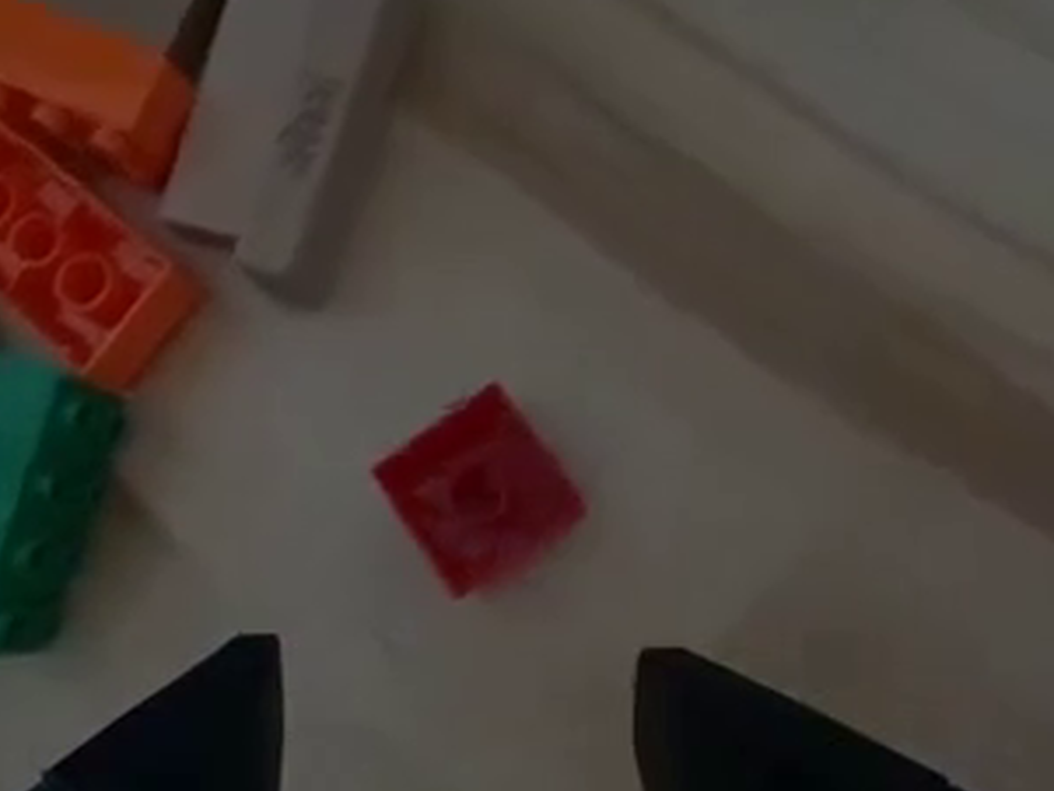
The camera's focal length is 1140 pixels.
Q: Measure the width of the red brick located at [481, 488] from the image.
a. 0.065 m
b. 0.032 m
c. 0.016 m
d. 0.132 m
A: b
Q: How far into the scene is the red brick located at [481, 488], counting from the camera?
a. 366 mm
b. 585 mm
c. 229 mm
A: c
